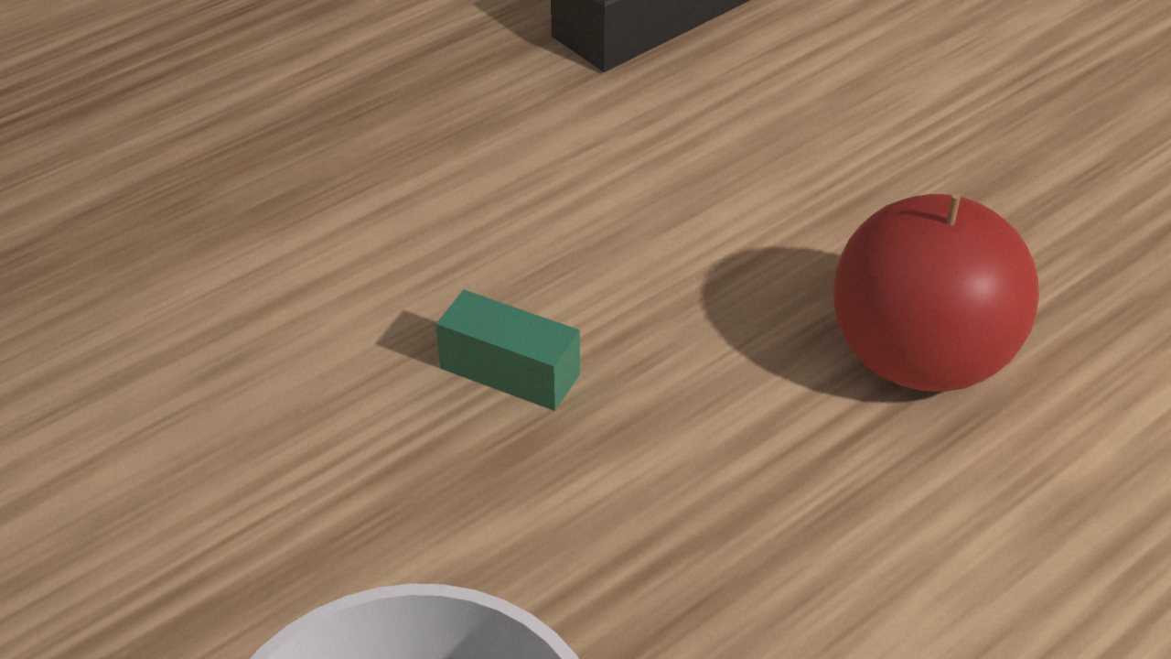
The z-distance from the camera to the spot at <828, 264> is 20.2 in.
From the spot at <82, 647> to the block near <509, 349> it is 5.8 in.
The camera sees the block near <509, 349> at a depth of 18.0 in.
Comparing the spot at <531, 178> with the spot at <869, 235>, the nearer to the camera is the spot at <869, 235>.
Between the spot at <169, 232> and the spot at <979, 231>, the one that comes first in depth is the spot at <979, 231>.
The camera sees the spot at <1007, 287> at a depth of 17.1 in.
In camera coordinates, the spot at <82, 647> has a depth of 15.9 in.
